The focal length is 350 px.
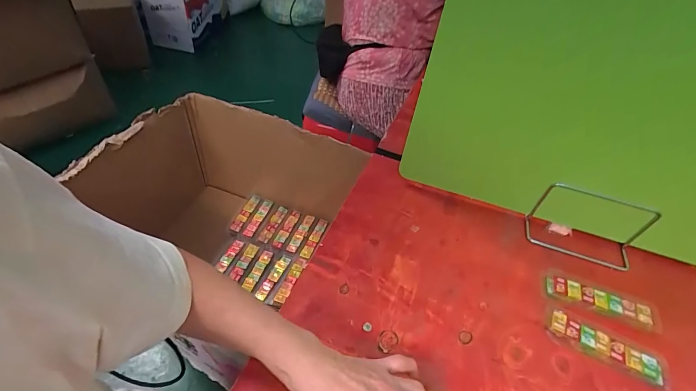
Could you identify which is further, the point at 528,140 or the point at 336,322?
the point at 528,140

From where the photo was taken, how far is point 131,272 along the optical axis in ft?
0.918

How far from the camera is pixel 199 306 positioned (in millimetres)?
352

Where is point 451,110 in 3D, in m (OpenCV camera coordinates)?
(0.195, -0.159, 0.659)

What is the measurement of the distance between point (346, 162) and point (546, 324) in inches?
19.36

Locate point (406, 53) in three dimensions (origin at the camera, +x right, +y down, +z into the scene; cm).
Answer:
(17.2, -42.0, 103.4)

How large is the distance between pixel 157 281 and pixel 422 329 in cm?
29.9

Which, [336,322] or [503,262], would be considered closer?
[336,322]

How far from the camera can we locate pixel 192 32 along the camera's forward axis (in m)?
2.301

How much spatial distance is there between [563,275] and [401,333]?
0.827ft

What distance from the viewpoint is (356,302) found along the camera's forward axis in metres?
0.449

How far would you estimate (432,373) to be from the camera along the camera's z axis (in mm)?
394

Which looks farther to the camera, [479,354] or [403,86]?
[403,86]

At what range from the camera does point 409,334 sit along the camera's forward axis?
0.424 metres

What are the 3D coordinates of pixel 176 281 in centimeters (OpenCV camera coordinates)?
(-16.5, 8.3, 33.9)

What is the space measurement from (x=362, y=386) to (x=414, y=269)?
0.209 m

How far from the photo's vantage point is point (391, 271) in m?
0.484

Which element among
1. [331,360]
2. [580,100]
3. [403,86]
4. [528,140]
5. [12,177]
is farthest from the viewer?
[403,86]

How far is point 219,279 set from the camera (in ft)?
1.231

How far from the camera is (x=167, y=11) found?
226.3 cm

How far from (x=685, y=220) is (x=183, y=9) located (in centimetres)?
248.9

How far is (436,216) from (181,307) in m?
0.382

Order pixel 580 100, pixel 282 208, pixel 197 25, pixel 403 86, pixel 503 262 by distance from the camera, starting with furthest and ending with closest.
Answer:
pixel 197 25
pixel 403 86
pixel 282 208
pixel 580 100
pixel 503 262
